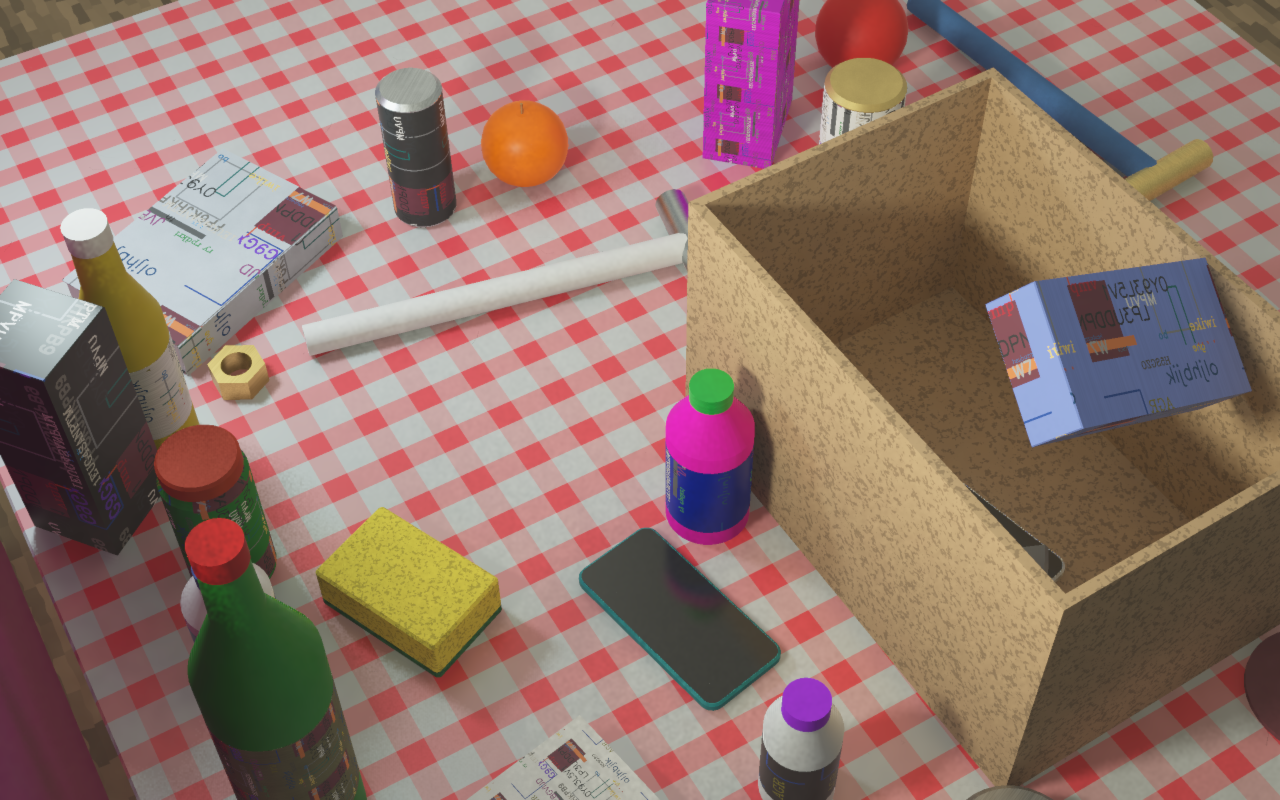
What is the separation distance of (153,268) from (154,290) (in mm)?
25

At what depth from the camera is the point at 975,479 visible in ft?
4.168

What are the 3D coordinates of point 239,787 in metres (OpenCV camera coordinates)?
(-0.237, 0.229, 1.018)

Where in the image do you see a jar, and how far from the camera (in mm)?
(212, 488), 1115 mm

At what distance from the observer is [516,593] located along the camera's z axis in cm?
121.4

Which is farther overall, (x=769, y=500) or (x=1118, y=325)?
(x=769, y=500)

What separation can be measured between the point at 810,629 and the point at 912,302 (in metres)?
0.317

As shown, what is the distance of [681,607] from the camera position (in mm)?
1195

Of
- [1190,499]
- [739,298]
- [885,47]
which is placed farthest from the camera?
[885,47]

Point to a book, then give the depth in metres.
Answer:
[222,250], 1.385 metres

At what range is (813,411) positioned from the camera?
1.116 meters

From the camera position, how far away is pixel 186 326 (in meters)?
1.333

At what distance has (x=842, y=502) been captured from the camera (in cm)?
113.6

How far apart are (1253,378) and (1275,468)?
0.066 m

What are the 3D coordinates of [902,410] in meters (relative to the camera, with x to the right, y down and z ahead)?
(0.200, 0.008, 1.313)

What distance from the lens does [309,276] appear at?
4.641 feet

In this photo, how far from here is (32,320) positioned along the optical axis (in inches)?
44.20

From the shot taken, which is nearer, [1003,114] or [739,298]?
[739,298]

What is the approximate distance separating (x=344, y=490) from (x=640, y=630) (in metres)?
0.254
